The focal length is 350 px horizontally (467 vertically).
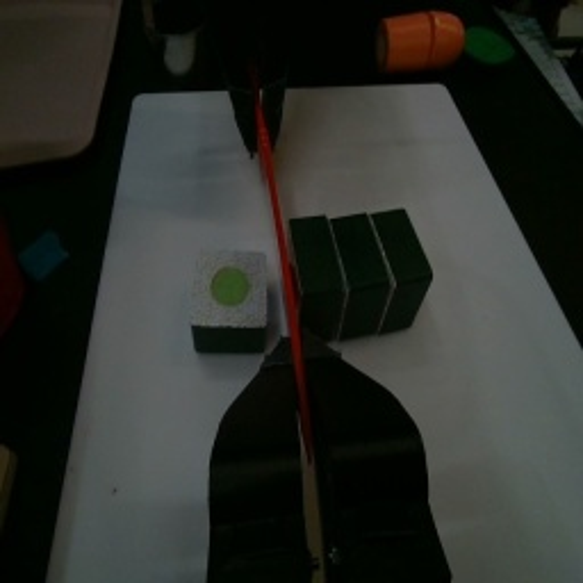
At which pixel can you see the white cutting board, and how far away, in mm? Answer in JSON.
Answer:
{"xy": [160, 183], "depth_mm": 225}

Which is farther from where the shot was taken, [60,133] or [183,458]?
[60,133]

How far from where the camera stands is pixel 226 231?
0.687ft

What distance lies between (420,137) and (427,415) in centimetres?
16.2

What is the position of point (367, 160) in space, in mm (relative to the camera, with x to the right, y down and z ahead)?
(53, -71, 244)

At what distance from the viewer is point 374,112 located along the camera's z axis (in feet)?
0.880

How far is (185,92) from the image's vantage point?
0.270 m

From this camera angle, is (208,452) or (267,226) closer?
(208,452)

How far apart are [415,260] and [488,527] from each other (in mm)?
90

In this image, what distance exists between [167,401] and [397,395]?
109 mm

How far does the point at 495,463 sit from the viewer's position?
6.15 inches

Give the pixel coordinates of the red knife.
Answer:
(281, 228)

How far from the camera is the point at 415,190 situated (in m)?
0.232

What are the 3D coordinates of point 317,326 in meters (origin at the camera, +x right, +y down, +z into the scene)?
(0.012, 0.010, 0.168)

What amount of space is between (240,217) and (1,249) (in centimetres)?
12.1

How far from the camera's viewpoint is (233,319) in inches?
6.35

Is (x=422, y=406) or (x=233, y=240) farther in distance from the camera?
(x=233, y=240)

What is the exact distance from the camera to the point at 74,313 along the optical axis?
0.593ft

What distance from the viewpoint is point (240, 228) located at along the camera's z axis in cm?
21.0
